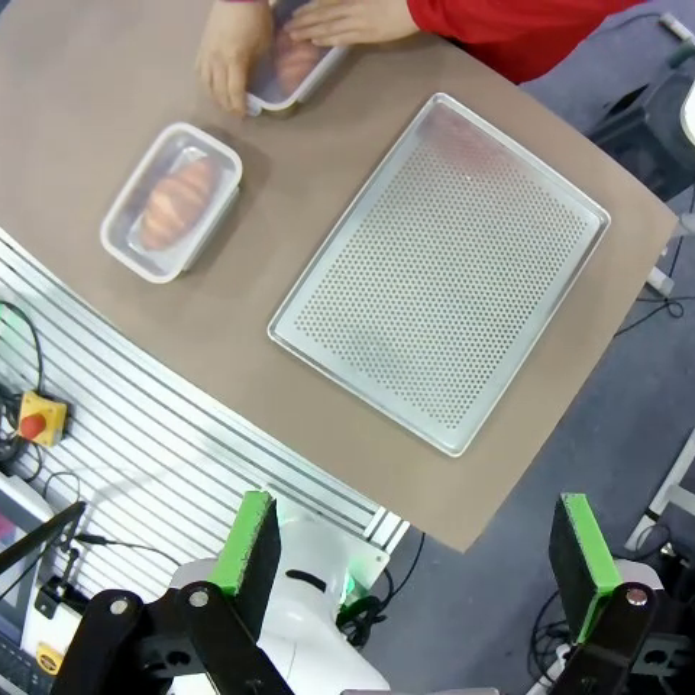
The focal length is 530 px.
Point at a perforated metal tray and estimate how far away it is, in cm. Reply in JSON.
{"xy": [442, 270], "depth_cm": 68.6}
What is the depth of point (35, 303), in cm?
74.7
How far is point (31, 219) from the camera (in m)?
0.612
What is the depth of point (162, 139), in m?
0.577
